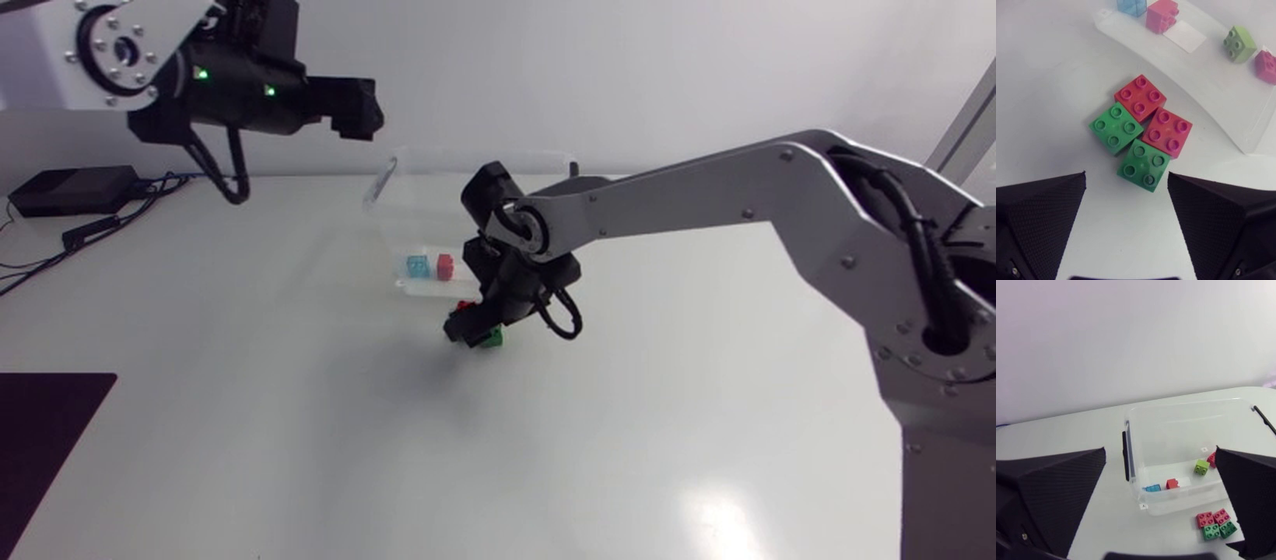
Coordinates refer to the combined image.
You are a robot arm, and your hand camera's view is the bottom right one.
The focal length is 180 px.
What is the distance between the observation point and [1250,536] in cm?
5.6

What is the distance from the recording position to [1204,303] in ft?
1.47

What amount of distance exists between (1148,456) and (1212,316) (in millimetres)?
499

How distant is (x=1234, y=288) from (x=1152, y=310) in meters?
0.32

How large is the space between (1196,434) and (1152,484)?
16.1 cm

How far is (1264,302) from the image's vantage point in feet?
1.47

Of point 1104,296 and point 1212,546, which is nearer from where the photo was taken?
point 1212,546

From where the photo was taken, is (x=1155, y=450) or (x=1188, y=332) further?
(x=1188, y=332)

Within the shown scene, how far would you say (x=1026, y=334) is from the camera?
1.314ft

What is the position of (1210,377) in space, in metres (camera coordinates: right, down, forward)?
(0.306, -0.173, 0.662)

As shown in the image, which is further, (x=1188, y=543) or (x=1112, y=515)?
(x=1112, y=515)

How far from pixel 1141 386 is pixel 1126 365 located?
4.01 inches

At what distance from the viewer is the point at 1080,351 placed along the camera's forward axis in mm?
490

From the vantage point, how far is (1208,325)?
1.657ft

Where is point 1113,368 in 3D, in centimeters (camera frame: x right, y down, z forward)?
(-7.5, -16.6, 55.4)

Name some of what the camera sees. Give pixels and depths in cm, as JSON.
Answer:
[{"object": "box", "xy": [1167, 442], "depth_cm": 40.4}]

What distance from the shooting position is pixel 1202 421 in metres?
0.38

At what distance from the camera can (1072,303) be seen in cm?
38.2
